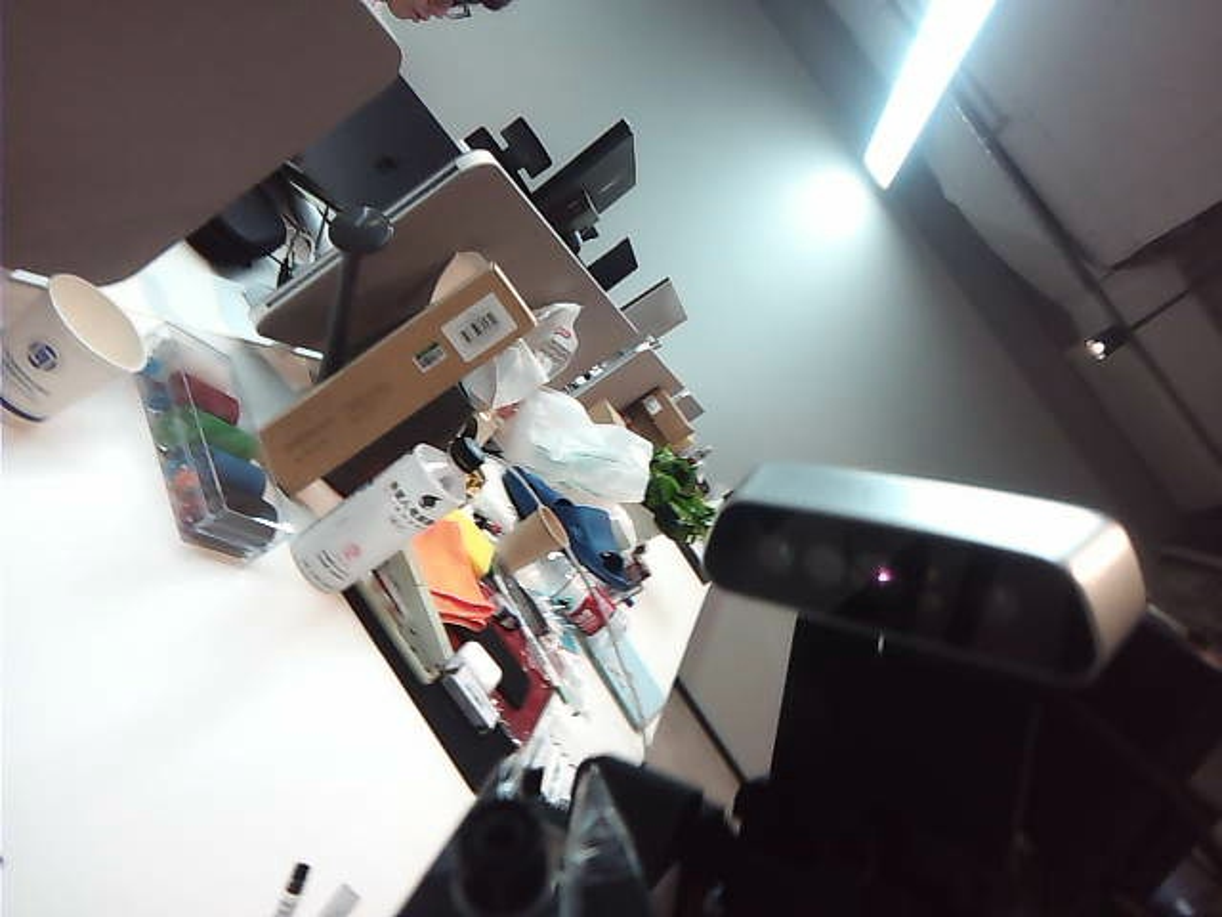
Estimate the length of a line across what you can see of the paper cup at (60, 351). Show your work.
Actual span: about 6.5 cm
Edges: (35, 302), (84, 397)
Span in pixels = sqrt((84 - 35)^2 + (397 - 302)^2) = 107 px
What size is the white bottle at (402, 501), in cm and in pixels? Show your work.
Actual span: about 19.4 cm
Edges: (304, 576), (476, 446)
Span in pixels = sqrt((476 - 304)^2 + (576 - 446)^2) = 216 px
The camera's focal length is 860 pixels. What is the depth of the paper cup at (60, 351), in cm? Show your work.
Depth = focal length * actual span / span in pixels = 860 * 6.5 / 107 = 52.2 cm
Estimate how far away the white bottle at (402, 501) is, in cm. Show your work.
Depth = focal length * actual span / span in pixels = 860 * 19.4 / 216 = 77.2 cm
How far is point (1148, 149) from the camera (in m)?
3.10
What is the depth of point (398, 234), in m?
0.93
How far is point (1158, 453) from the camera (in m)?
4.41
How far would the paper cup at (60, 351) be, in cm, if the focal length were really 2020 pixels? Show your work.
Depth = focal length * actual span / span in pixels = 2020 * 6.5 / 107 = 122.7 cm
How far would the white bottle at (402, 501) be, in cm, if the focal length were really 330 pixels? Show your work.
Depth = focal length * actual span / span in pixels = 330 * 19.4 / 216 = 29.6 cm
